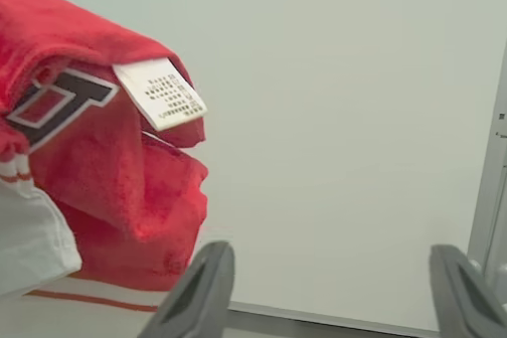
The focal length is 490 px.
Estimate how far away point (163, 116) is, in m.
0.197
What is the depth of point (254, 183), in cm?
91.7
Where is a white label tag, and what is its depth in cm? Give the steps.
Location: (168, 101)
Opposite edges: (141, 62), (183, 123)
Size in pixels = sqrt((183 - 141)^2 + (123 - 62)^2) = 74 px
Physical size ≈ 3.0 cm
Distance = focal length * physical size / size in pixels = 490 * 3.0 / 74 = 19.9 cm
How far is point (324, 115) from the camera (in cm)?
85.2
